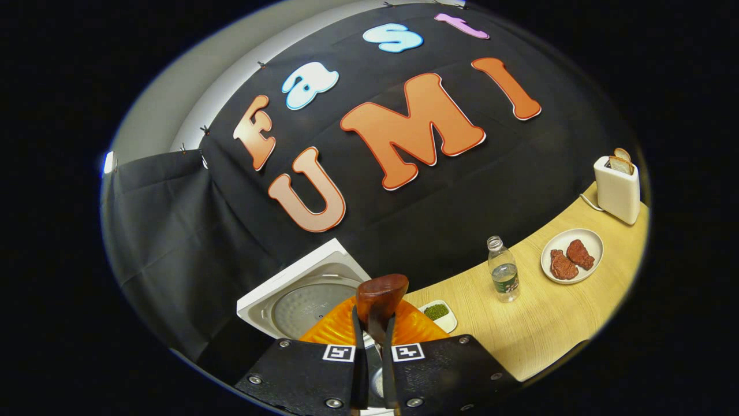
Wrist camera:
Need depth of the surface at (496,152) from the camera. ~42.6 cm
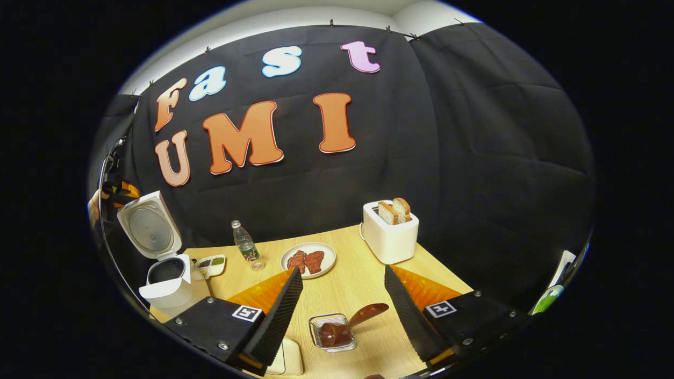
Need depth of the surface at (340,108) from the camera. ~65.2 cm
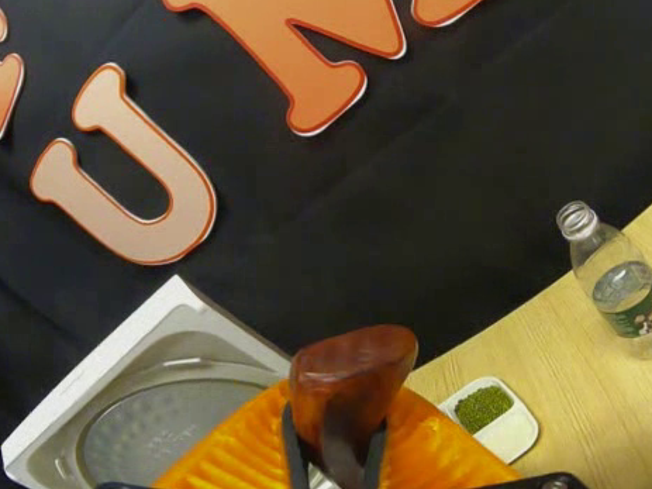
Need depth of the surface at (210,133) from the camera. ~55.0 cm
